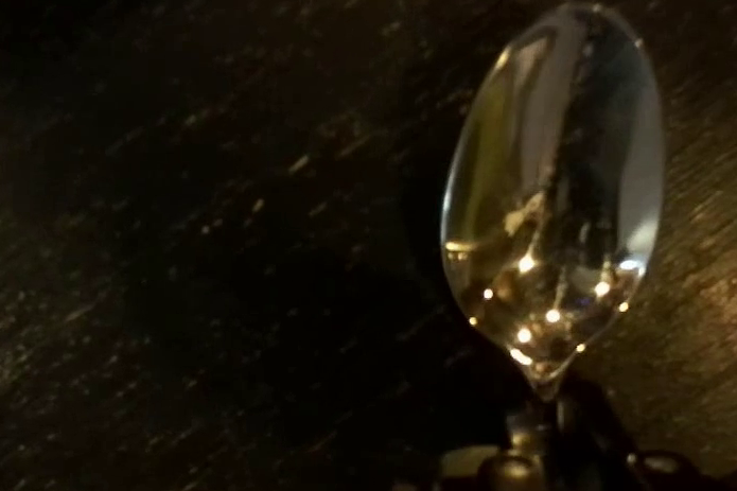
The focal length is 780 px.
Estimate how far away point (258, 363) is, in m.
0.17
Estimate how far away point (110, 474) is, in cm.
17.4
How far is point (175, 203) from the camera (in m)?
0.16
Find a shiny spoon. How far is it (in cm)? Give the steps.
Position in the image: (556, 196)
Opposite edges: (509, 356), (609, 7)
Apparent size = sqrt((609 - 509)^2 + (356 - 7)^2) = 363 px
Physical size: about 6.9 cm
Distance = focal length * physical size / apparent size = 780 * 6.9 / 363 = 14.8 cm
